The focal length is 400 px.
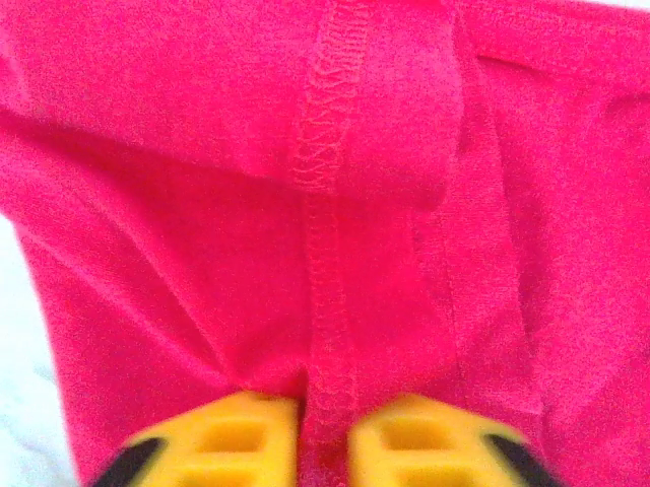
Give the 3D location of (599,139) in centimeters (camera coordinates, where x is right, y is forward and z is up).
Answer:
(7.4, 10.4, 2.8)

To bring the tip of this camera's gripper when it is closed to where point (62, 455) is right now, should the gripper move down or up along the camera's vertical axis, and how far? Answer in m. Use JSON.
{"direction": "down", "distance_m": 0.019}

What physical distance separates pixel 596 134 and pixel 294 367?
9.8 centimetres

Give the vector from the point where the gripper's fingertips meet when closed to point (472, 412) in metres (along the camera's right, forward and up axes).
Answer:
(0.036, 0.002, -0.005)

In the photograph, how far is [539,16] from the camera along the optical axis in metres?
0.101

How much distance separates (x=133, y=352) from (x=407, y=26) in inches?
3.89

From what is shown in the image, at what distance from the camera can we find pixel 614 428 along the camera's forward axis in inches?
3.94

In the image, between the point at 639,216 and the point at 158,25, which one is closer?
the point at 158,25

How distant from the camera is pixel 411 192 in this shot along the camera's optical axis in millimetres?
89

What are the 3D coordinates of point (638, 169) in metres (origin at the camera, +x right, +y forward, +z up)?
(0.084, 0.104, 0.020)

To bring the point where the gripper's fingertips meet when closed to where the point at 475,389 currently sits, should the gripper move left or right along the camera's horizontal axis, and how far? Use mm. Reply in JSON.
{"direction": "right", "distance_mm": 37}

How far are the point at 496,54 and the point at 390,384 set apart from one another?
0.087m

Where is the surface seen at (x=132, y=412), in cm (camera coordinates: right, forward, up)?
(-4.5, 9.5, -4.0)

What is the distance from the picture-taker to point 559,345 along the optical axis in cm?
10.1

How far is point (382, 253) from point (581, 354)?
0.195 ft

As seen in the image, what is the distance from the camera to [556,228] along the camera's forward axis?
0.335ft

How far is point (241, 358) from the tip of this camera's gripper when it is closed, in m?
0.021

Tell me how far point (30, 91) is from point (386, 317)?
0.301 ft

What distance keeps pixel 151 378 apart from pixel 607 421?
114 millimetres

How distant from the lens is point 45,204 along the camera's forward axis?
92 millimetres

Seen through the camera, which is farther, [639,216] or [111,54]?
[639,216]

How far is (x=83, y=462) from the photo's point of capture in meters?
0.095

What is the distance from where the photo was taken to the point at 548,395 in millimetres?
100

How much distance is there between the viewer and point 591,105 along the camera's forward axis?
0.104 metres
